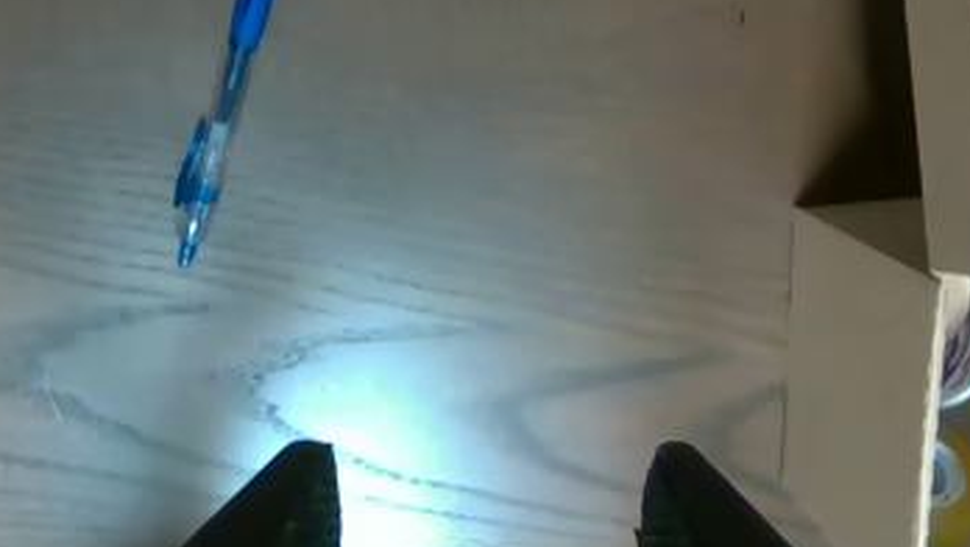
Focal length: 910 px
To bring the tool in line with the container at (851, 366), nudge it right.
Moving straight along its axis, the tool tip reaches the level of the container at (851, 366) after 0.21 meters.
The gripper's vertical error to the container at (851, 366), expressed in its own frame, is 0.15 meters down.
